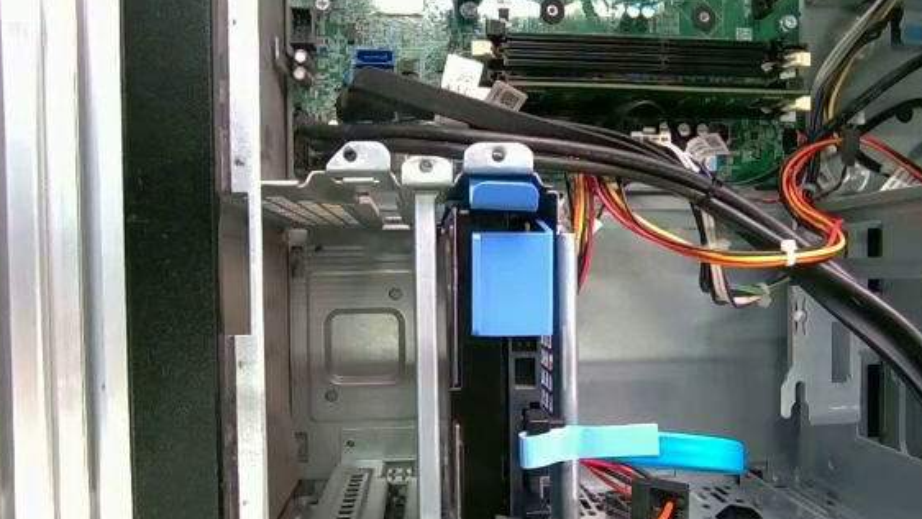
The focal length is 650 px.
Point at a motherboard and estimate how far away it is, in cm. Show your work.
Position in the image: (643, 4)
Opposite edges: (289, 33), (798, 33)
Size in the image = 798 - 289 = 509 px
Real size ≈ 24.5 cm
Distance from the camera = focal length × real size / size in the image = 650 × 24.5 / 509 = 31.3 cm
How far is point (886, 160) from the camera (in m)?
0.292
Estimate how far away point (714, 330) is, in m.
0.337
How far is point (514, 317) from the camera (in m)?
0.165
